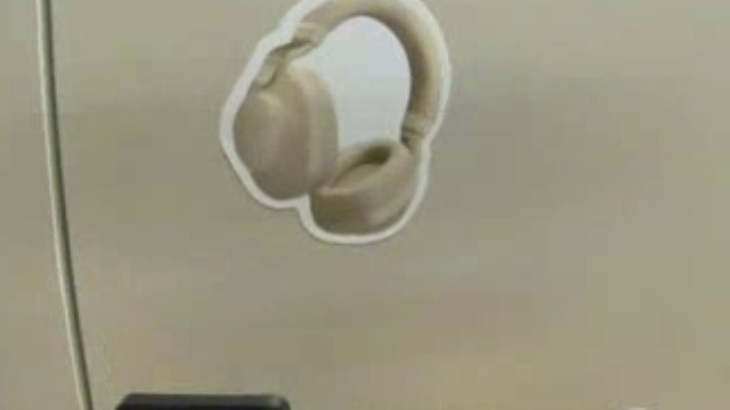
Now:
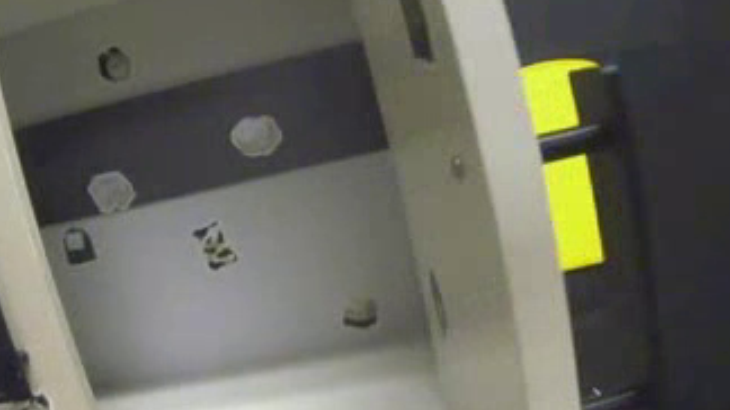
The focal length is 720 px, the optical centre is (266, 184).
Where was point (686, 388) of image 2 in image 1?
out of view
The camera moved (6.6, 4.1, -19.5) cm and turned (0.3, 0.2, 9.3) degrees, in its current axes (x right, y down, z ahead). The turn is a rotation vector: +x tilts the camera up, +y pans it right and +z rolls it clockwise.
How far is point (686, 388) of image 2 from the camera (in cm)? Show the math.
Same point in image 1: out of view, so can't triangulate
Depth ≈ 78.5 cm
